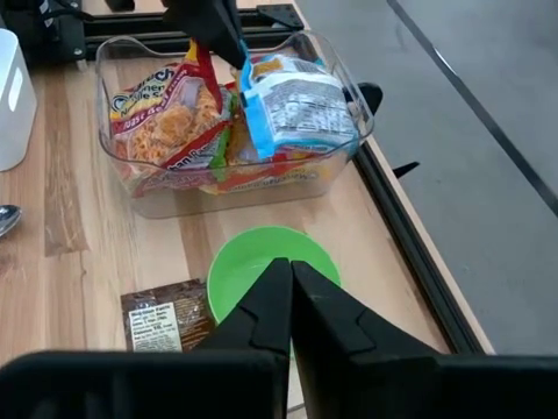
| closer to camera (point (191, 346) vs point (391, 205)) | point (191, 346) |
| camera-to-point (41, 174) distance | 15.6 inches |
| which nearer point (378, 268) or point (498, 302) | point (378, 268) |
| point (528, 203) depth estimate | 69.4 inches |
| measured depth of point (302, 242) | 14.4 inches |
